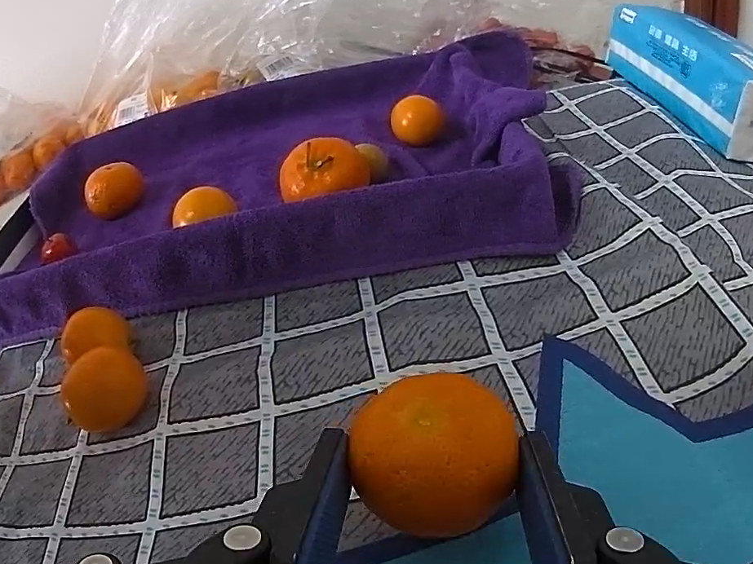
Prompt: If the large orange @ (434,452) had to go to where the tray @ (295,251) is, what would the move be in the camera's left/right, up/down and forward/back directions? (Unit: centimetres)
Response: left by 5.7 / up by 5.5 / forward by 9.9

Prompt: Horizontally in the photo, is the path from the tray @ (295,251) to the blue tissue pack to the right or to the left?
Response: right

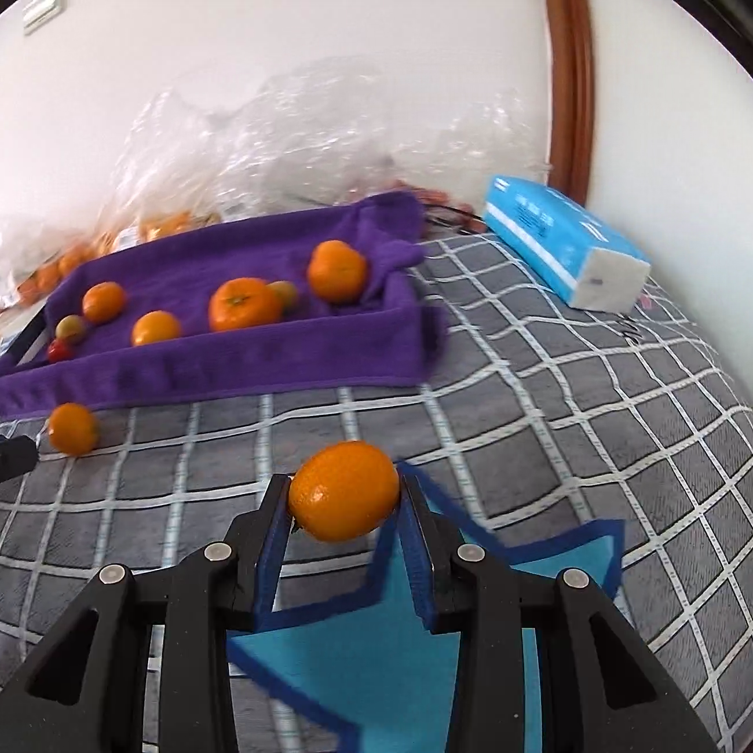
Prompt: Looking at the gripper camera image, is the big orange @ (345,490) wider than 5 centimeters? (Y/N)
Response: N

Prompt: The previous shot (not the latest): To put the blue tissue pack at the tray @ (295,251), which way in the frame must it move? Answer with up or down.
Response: down

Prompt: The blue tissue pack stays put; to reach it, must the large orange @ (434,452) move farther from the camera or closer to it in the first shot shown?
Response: farther

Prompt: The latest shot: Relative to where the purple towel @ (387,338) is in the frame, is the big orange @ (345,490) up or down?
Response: down

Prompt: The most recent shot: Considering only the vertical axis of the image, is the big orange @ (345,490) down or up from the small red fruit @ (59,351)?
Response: down

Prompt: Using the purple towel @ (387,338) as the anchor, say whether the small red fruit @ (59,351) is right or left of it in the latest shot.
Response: left

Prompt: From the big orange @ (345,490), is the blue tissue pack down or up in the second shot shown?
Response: up

